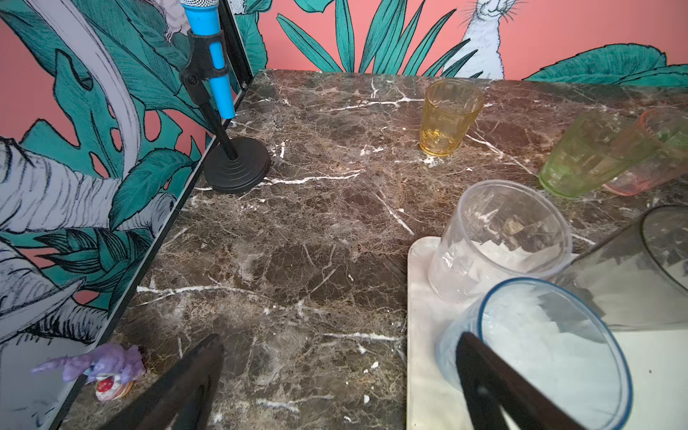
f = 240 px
1. What depth does the camera see the purple toy at pixel x=100, y=366 at? (Unit: cm) Number only.
23.8
2. Tell me the distance from the camera to the spot at x=385, y=338. (Unit: cm) Number only.
28.4
3. the spot at x=607, y=227 or the spot at x=619, y=243 nearer to camera
spot at x=619, y=243
4. How far is the spot at x=163, y=38 from me, looking through this camera? (Unit: cm) Number only.
39.8
5. How much distance separates the camera from the spot at x=433, y=129? (Unit: cm) Number only.
37.8
6. Camera-to-spot at x=544, y=181 range? (Unit: cm) Number only.
37.0
